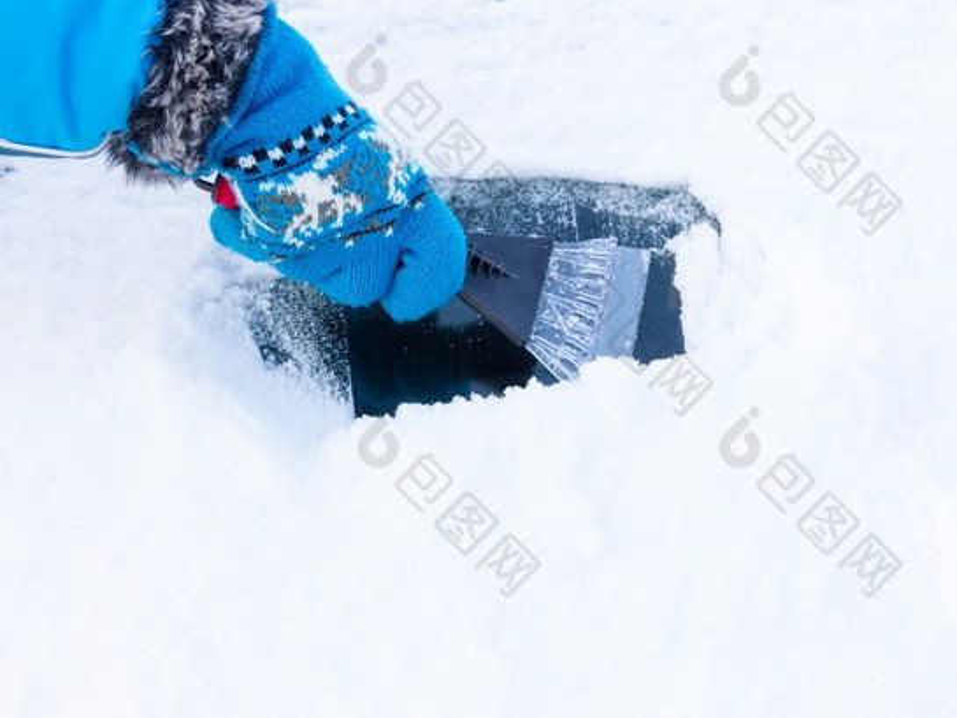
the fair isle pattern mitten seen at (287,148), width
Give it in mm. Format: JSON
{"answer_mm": 99}
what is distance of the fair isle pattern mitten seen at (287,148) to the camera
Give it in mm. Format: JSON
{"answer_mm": 605}
